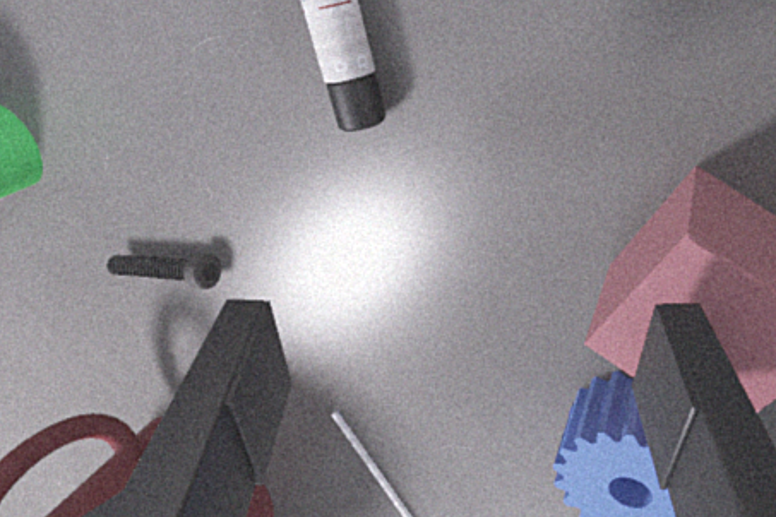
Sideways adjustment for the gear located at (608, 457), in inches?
Right: 1.5 in.
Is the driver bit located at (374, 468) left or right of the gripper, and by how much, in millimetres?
Left: 33 mm.
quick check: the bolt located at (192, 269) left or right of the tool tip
Left.
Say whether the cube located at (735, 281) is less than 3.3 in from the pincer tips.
Yes.
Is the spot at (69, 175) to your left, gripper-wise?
Yes.
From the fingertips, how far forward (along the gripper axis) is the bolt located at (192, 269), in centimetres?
7.4 cm.
